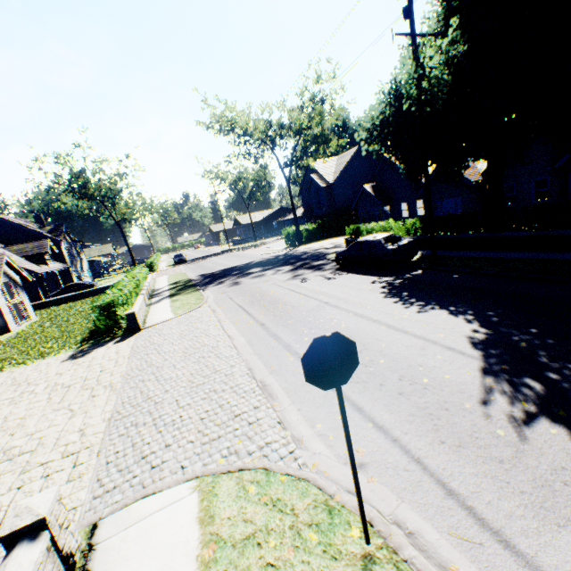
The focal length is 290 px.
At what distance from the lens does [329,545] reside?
2988mm

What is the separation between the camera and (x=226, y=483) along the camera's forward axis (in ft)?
13.1

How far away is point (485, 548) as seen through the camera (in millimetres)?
2785

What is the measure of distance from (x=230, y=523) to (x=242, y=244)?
6309 centimetres

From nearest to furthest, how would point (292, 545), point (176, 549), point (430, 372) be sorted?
point (292, 545)
point (176, 549)
point (430, 372)

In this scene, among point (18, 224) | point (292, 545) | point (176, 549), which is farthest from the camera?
point (18, 224)

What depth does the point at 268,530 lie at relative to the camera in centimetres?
326

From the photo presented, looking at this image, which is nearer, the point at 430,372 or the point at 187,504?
the point at 187,504

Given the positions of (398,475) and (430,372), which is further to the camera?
(430,372)

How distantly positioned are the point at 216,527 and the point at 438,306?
7.81 meters

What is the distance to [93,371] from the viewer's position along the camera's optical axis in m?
9.39

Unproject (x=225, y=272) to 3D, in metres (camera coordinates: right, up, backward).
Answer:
(-5.45, 1.17, -25.86)

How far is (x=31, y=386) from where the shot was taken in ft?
30.3

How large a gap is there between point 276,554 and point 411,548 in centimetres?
138

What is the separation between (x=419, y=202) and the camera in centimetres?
3919

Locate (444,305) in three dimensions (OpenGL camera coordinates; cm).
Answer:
(476, -60, -854)

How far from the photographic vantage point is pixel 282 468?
403cm

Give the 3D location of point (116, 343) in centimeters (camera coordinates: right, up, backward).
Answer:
(-700, -242, -1181)

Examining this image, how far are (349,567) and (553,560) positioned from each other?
6.04 feet

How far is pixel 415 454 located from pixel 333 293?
8.62 metres

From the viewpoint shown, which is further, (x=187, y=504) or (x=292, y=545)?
(x=187, y=504)

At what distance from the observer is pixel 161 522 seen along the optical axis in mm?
3637

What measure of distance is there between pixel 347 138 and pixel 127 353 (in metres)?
84.4
